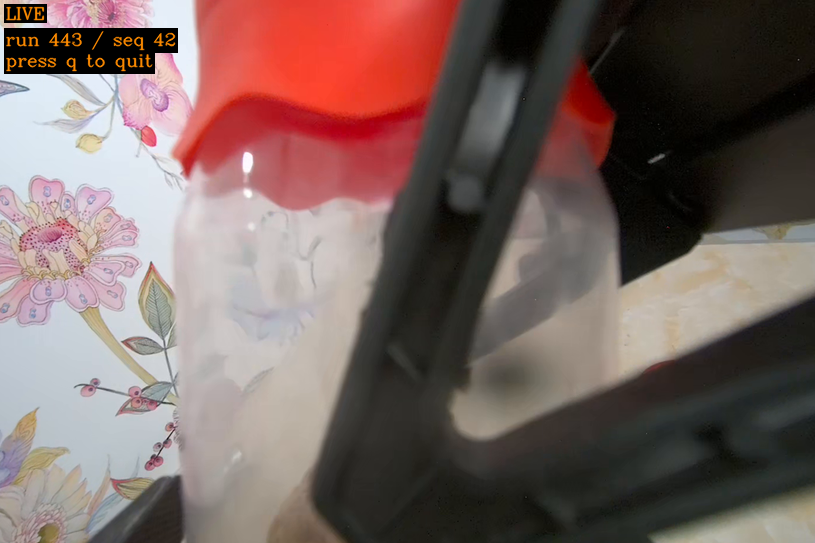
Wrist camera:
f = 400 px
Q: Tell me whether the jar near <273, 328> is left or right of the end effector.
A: Left.
